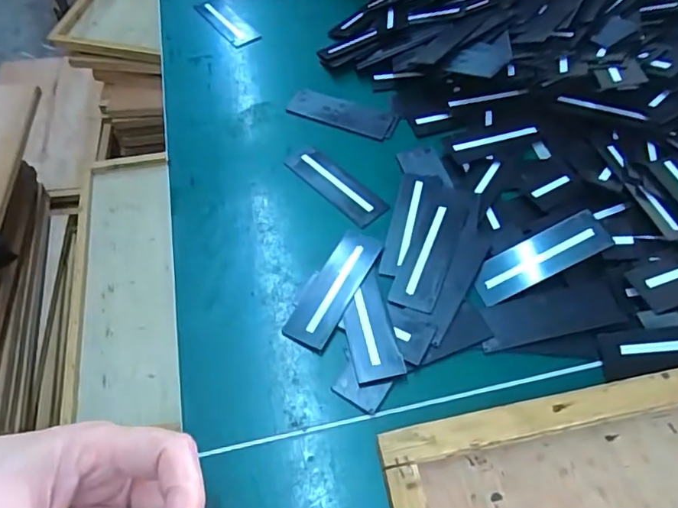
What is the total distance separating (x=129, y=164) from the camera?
0.924 m

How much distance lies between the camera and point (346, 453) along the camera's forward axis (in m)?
0.305

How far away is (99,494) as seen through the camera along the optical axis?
22.8 centimetres

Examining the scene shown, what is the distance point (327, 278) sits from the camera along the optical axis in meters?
0.367

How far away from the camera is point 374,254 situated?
1.230 feet

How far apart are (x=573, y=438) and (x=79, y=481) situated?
255 mm

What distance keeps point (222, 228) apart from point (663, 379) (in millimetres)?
300

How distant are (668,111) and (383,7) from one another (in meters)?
0.279

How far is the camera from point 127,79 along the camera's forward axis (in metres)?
1.052

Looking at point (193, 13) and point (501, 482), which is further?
point (193, 13)

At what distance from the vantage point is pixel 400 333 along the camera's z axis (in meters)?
0.338

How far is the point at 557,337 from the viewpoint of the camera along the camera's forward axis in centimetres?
33.7

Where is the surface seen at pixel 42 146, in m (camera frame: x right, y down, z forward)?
(-0.702, -0.255, 1.227)

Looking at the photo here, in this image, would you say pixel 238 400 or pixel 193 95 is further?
pixel 193 95

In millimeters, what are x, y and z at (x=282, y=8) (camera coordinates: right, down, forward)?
(-61, -265, 558)

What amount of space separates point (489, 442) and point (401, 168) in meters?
0.214

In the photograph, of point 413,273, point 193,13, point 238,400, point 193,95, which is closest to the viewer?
point 238,400

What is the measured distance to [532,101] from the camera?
0.430m

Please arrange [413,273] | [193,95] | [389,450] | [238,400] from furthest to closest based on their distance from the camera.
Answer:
[193,95], [413,273], [238,400], [389,450]

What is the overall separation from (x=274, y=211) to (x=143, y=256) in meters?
0.497

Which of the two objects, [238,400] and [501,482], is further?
[238,400]

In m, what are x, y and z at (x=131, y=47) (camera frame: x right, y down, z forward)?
(-0.393, -0.390, 0.976)

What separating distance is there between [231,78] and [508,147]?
0.847 feet
